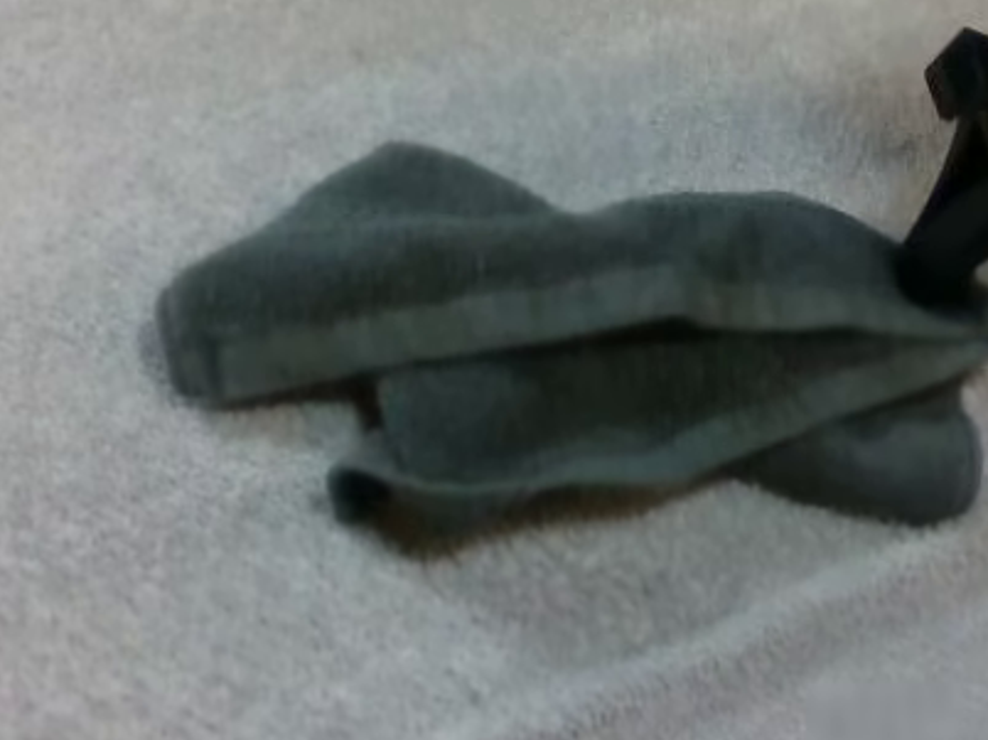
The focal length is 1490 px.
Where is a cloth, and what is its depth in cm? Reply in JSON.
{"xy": [640, 345], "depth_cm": 48.8}
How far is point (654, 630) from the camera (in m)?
0.45
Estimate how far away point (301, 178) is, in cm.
50.2
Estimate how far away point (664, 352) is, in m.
0.49
